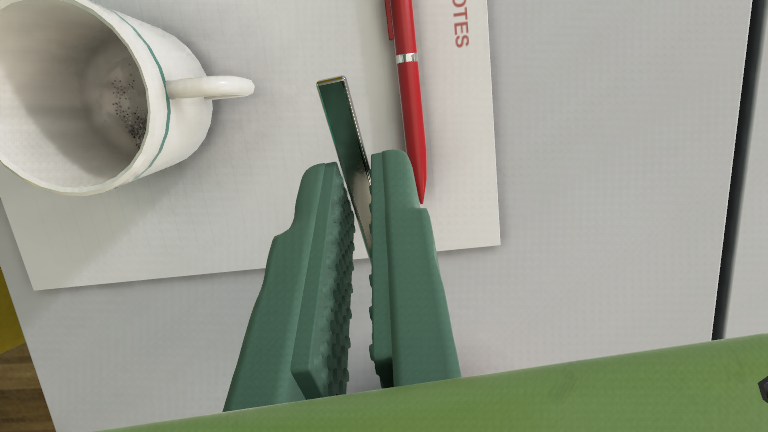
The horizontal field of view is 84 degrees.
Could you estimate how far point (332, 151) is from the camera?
0.24 meters

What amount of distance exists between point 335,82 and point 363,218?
0.04m

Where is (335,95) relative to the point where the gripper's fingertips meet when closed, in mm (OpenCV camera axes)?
(-5, -13, -34)

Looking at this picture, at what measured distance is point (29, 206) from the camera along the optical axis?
0.26 m

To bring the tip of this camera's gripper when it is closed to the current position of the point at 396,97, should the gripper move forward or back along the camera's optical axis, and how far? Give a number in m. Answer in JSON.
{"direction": "forward", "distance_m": 0.089}

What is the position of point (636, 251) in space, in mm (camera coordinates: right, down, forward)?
(149, 21, 253)

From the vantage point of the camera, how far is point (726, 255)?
0.26 m

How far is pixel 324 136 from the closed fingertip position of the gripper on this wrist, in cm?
10.3

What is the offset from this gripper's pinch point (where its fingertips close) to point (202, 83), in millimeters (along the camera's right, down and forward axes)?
(-67, -36, 31)

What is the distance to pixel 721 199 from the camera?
0.24 metres

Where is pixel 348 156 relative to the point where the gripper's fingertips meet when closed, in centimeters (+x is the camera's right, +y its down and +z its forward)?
(-0.3, 0.2, -2.4)

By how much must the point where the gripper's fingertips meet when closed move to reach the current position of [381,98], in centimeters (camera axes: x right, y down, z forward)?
(0.6, -4.6, 8.9)

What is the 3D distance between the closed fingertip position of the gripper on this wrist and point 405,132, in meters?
0.09

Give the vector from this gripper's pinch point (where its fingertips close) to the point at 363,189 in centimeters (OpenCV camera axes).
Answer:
(0.1, 1.1, -1.7)

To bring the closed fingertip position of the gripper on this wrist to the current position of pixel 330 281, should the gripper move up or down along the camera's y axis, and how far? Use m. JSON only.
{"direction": "down", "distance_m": 0.032}

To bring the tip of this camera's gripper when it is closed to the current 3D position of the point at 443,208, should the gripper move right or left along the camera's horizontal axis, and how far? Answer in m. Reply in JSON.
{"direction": "right", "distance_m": 0.042}

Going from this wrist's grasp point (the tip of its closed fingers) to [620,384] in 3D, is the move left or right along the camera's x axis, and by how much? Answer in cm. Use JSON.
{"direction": "right", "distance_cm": 3.1}

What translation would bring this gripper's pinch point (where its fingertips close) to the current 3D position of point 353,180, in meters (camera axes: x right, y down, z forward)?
(-0.002, 0.008, -0.019)
